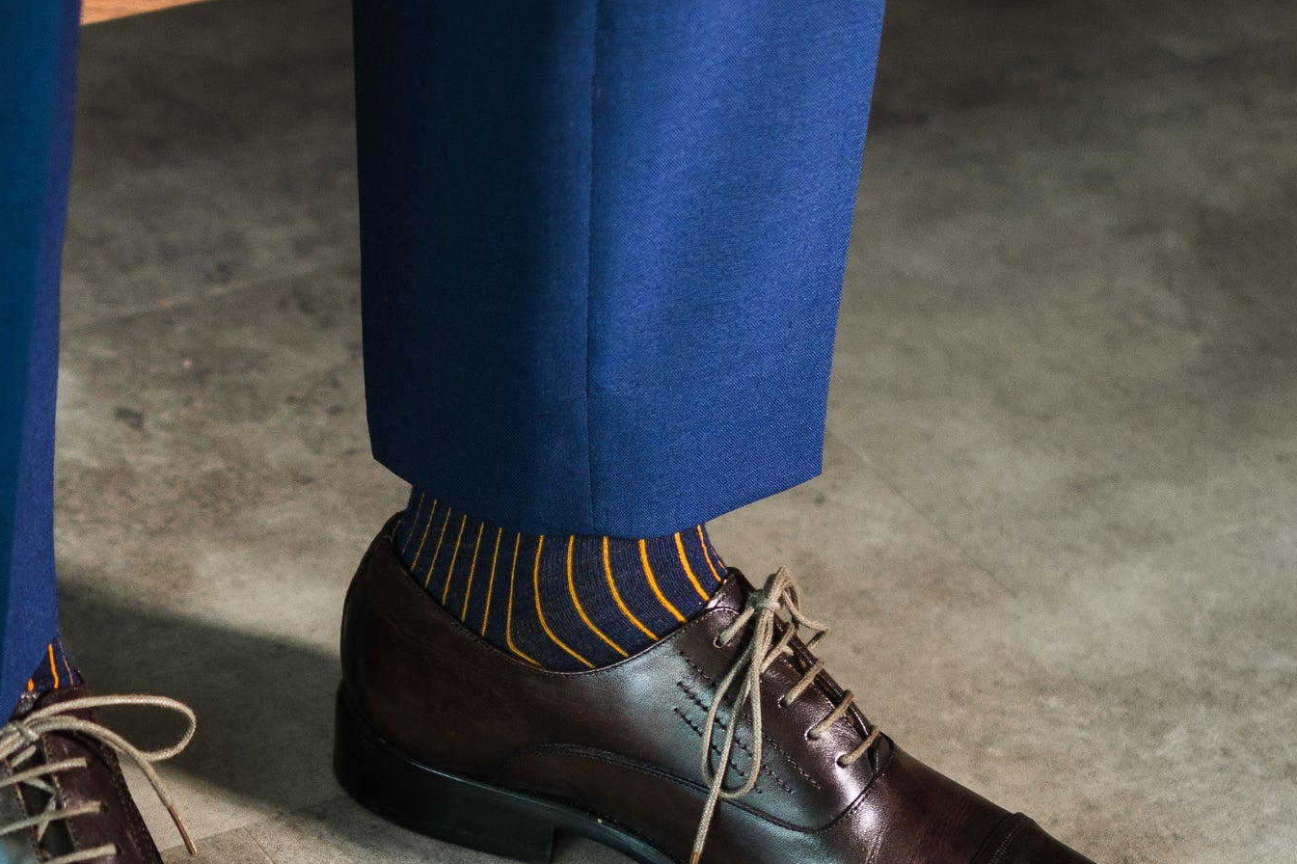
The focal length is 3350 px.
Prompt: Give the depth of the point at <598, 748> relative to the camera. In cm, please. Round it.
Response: 103 cm from the camera.

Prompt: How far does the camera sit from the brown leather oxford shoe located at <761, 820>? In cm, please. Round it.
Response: Its depth is about 102 cm.

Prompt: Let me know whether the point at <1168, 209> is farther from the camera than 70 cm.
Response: yep

